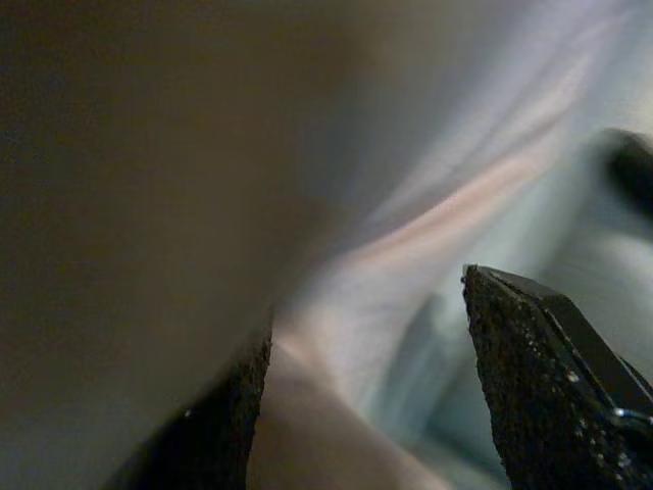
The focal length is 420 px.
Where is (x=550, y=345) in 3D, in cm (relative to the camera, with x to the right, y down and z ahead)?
(3.6, 1.6, 6.7)

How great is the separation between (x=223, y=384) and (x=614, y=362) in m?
0.060

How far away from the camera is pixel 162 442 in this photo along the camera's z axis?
0.193 ft

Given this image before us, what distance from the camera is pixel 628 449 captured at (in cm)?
5.7

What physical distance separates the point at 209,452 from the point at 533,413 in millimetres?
55

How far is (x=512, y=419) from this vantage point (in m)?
0.080

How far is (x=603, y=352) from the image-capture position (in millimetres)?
63

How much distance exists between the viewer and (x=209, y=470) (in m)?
0.068

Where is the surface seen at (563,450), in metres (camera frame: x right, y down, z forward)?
(0.036, 0.032, 0.065)

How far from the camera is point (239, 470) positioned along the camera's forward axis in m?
0.084

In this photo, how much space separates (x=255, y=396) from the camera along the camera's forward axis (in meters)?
0.081

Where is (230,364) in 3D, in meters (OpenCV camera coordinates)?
(-0.016, 0.020, 0.071)

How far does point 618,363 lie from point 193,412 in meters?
0.064

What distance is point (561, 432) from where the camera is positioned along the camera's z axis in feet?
0.212

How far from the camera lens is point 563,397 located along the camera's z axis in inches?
2.49

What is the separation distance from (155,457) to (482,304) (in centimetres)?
7.0
